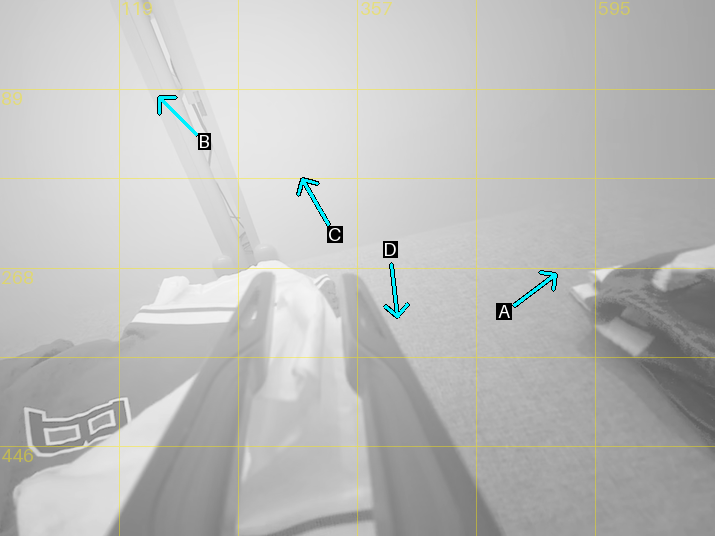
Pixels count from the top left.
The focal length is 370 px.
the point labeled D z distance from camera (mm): 237
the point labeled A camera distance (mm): 249
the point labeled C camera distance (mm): 584
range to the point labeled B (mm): 487
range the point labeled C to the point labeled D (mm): 404
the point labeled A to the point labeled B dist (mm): 534
